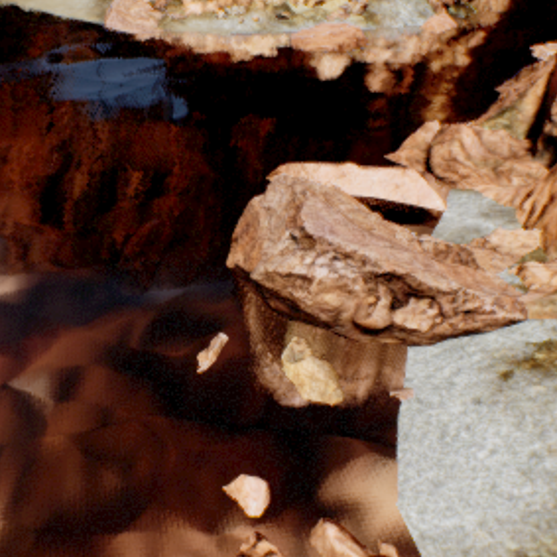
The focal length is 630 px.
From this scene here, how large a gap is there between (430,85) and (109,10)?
19301 mm

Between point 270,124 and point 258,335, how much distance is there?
481 inches

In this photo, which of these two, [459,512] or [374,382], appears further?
[374,382]

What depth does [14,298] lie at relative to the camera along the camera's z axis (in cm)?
1222

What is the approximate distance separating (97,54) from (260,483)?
26.0 meters

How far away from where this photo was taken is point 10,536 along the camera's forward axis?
7994 millimetres

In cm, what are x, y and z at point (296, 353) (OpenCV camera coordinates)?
(26, 136, 1181)

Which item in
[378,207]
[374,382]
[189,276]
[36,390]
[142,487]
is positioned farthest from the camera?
[378,207]

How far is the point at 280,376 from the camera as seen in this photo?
1129 centimetres

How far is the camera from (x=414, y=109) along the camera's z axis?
83.0ft

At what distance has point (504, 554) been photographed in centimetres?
863

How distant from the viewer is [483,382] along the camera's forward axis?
36.9 feet

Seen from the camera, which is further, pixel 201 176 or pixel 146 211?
pixel 201 176

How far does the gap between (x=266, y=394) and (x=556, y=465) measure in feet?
14.2

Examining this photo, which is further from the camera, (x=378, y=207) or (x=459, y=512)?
(x=378, y=207)

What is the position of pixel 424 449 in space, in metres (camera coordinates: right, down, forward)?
(2.16, 2.61, 10.14)

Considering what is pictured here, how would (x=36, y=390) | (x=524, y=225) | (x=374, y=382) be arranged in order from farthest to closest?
(x=524, y=225) → (x=374, y=382) → (x=36, y=390)

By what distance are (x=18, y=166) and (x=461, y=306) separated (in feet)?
42.8

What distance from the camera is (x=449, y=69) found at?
30.9 m

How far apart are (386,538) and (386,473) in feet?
3.67

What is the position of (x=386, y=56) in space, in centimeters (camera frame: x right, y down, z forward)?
(528, -1130, 3257)

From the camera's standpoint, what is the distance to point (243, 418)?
406 inches

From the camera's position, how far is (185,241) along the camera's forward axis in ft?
49.2
